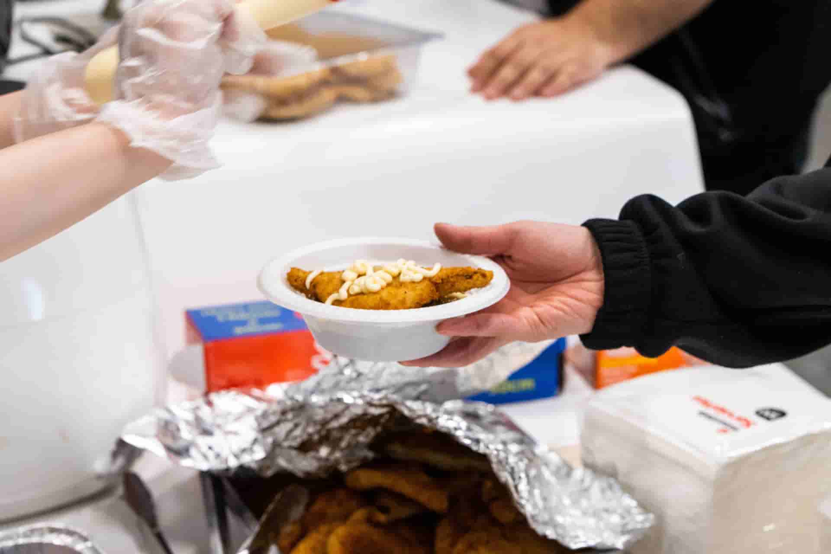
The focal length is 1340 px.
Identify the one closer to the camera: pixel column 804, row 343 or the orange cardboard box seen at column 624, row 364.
Pixel column 804, row 343
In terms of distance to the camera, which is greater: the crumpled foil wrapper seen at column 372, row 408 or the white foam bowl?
The crumpled foil wrapper
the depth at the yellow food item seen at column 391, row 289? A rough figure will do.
About 32 inches
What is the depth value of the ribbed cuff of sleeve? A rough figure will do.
About 35 inches
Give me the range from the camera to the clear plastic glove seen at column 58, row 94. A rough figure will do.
About 35 inches
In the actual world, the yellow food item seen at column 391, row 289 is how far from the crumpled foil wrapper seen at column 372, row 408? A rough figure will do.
About 5 inches
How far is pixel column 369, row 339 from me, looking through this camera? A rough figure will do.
About 32 inches
